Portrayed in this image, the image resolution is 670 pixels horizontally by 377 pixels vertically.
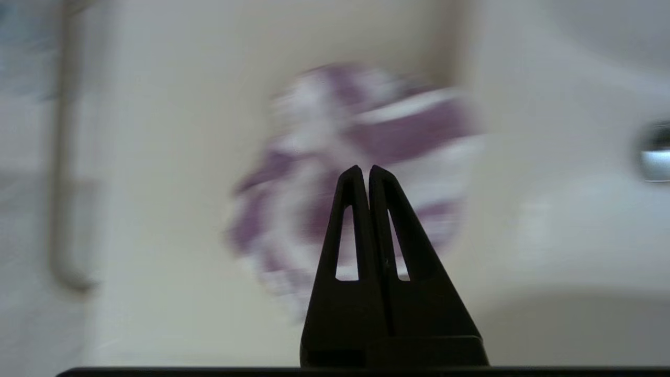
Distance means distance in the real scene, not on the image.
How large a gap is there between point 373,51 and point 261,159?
11.6cm

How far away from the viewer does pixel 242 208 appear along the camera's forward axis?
0.245 meters

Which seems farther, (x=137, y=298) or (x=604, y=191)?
(x=604, y=191)

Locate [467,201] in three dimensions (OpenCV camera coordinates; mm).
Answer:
(121, 7, 312)

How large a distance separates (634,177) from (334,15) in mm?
338

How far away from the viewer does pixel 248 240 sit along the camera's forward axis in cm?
24.7

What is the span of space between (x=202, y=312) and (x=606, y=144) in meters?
0.403

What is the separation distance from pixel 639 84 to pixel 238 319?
43.7cm

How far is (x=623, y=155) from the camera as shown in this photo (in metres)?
0.339

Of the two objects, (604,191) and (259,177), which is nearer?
(259,177)

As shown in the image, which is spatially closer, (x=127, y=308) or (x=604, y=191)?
(x=127, y=308)

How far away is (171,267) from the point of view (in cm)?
24.5

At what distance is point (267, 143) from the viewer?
0.796ft

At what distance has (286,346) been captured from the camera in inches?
10.20

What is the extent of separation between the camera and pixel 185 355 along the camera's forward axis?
0.252 metres

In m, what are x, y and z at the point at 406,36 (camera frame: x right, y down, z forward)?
(0.054, -0.119, 0.256)

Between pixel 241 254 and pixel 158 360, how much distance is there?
0.101m

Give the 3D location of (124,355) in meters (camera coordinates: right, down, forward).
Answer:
(-0.156, 0.119, 0.248)

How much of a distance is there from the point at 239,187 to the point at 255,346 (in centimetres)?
12.1

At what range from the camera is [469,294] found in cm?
31.3

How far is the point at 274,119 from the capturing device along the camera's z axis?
0.794 ft
